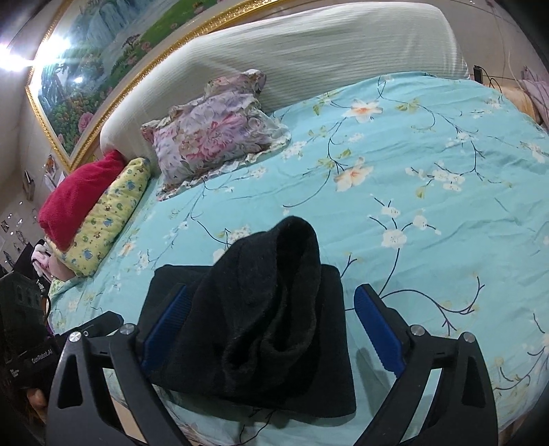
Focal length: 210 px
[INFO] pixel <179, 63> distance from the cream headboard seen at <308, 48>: 15.0 inches
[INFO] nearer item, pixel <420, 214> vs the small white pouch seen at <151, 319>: Not in view
